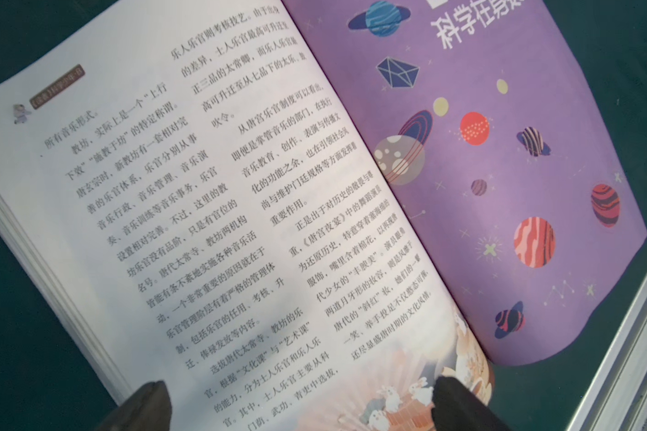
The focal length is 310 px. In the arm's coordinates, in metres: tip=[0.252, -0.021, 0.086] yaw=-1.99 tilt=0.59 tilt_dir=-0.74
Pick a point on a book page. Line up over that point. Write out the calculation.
Book page: pixel (181, 168)
Spot straight below the gripper: (281, 318)
Gap right in the picture ≈ -0.047 m
Gap up in the picture ≈ 0.066 m
Picture right, in the arm's axes = (cos(yaw), sin(yaw)) = (cos(-1.99), sin(-1.99)) = (-0.407, -0.913)
Picture up, in the arm's axes = (-sin(yaw), cos(yaw)) = (0.913, -0.407)
Move = gap right × picture right + gap up × picture up = -0.047 × (-0.407, -0.913) + 0.066 × (0.913, -0.407) = (0.079, 0.016) m
Goal = tip + move = (0.252, -0.021) + (0.079, 0.016) = (0.331, -0.005) m
Distance to move = √(0.079² + 0.016²) = 0.081 m
Already lined up (within 0.02 m)? 0.081 ≥ 0.02, so no
